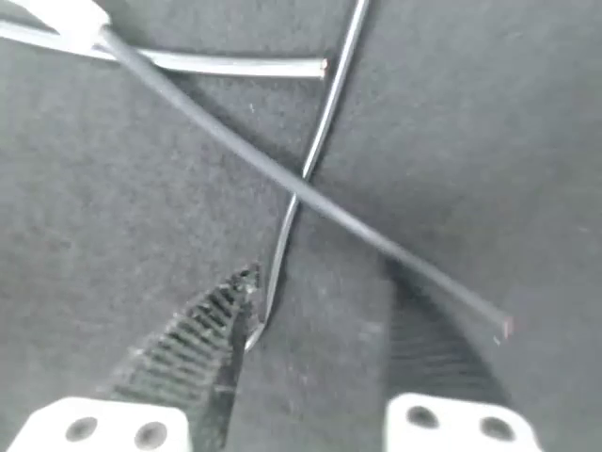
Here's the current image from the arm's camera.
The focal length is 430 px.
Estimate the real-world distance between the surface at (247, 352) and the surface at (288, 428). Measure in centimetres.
about 4.4 cm
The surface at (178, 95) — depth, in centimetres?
about 11.4 cm
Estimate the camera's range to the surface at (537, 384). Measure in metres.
about 0.160 m
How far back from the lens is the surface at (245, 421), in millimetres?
about 176 mm
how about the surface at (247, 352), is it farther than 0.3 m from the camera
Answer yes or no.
no
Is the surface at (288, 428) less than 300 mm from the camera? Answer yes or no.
yes
